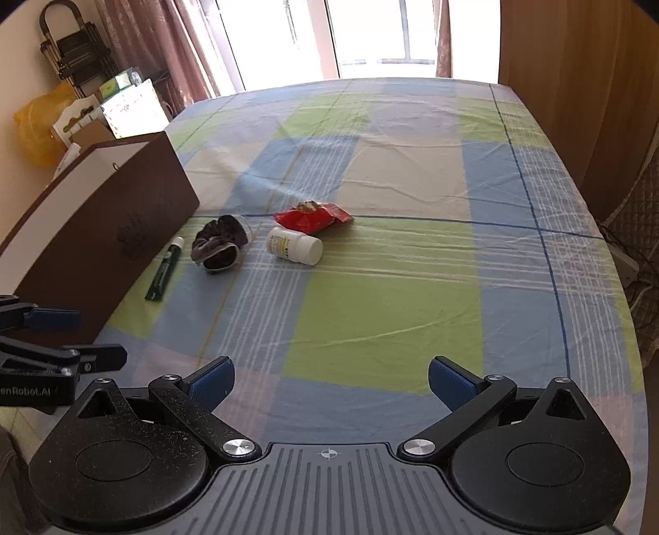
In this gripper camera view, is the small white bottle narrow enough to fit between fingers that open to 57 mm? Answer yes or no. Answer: Yes.
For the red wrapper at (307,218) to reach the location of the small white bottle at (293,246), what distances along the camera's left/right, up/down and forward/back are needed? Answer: Left 11 mm, then down 28 mm, then back 13 mm.
